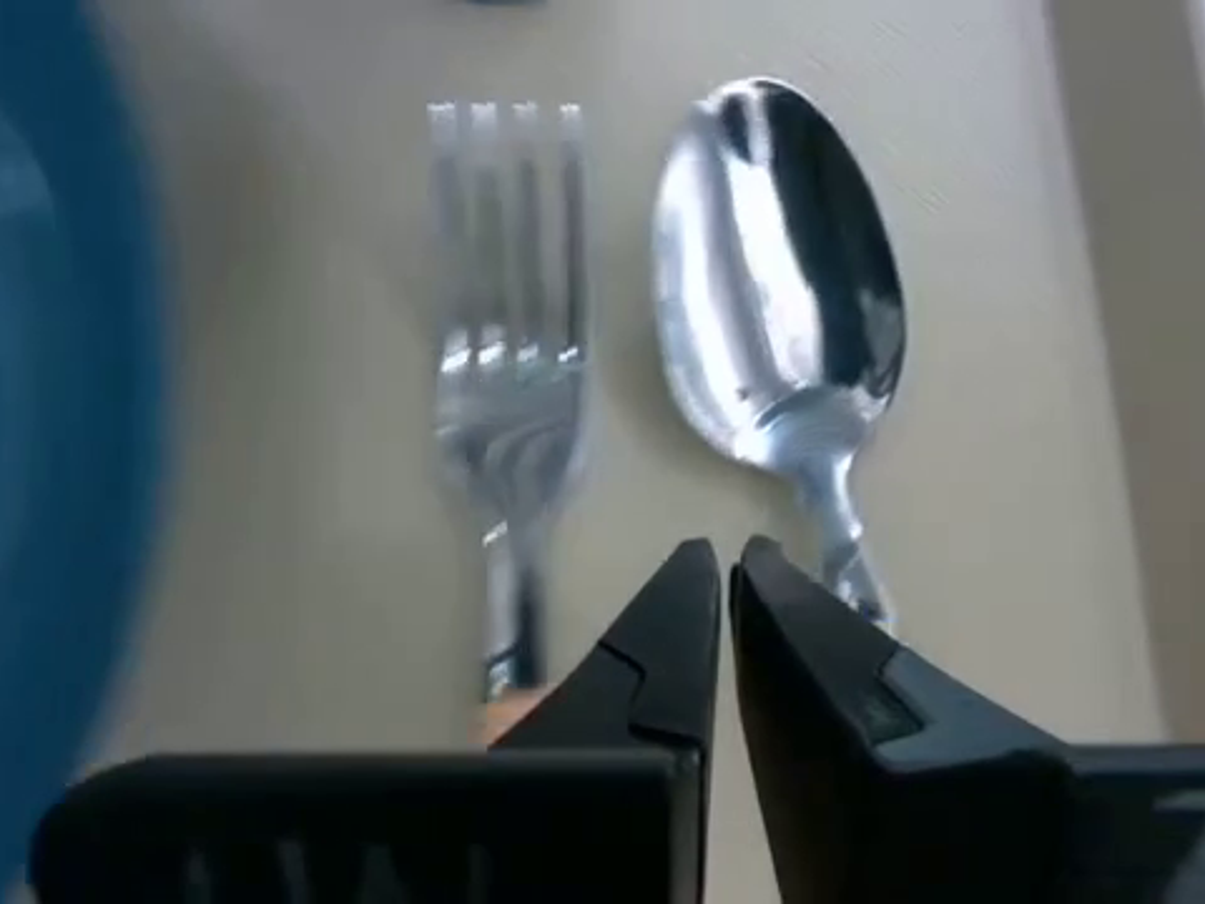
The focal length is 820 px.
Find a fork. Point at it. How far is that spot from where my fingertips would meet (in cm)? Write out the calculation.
Where the fingertips would meet: pixel (742, 590), depth ≈ 10.9 cm
Fork: pixel (503, 430), depth ≈ 13.2 cm
Ahead = object depth − fingertip depth = 13.2 − 10.9 = 2.3 cm
Right of the fingertips ≈ -3.6 cm
Down from the fingertips ≈ -2.2 cm
Total distance = √(ahead² + right² + down²) = √(2.3² + (-3.6)² + (-2.2)²) = 4.8 cm
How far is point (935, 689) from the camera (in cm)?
6.7
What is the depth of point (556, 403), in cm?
13.3
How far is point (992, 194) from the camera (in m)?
0.158
